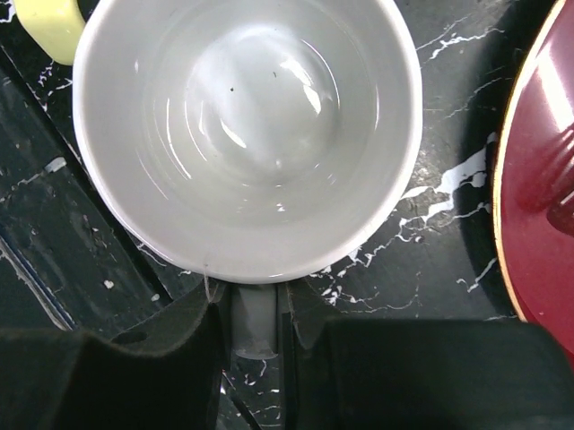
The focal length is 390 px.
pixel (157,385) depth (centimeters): 5
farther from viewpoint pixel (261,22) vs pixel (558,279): pixel (558,279)
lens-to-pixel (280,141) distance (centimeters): 14
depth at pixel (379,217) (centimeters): 10
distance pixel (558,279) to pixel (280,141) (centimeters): 18
